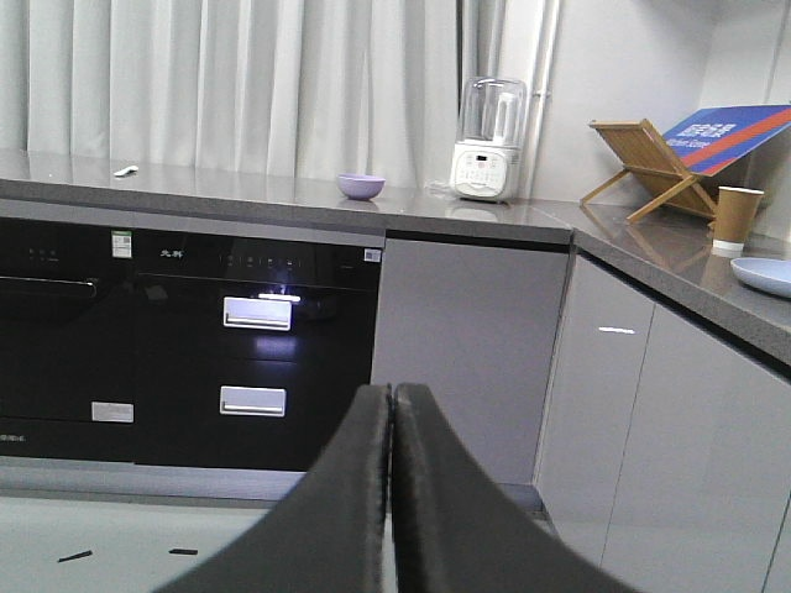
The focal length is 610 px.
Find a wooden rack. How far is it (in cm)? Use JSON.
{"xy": [643, 166], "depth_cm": 186.6}
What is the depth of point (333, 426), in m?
1.622
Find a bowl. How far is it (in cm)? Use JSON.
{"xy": [362, 185], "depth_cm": 159.4}
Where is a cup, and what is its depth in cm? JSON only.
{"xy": [736, 220], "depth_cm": 136.2}
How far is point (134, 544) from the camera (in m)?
1.495
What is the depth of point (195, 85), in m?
1.996
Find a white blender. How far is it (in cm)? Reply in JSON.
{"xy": [485, 142], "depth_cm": 182.1}
